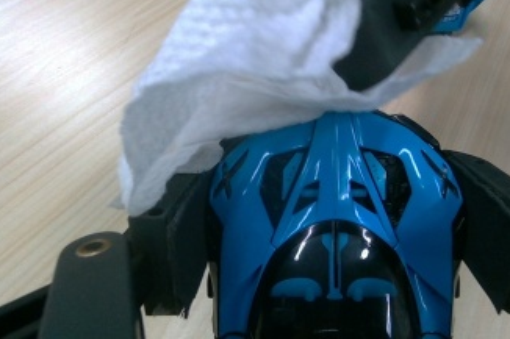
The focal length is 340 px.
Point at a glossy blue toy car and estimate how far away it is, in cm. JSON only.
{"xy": [335, 196], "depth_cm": 7.4}
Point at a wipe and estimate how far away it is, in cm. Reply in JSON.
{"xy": [238, 78], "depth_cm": 7.7}
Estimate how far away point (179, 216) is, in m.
0.069
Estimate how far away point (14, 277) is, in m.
0.165
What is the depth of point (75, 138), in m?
0.214
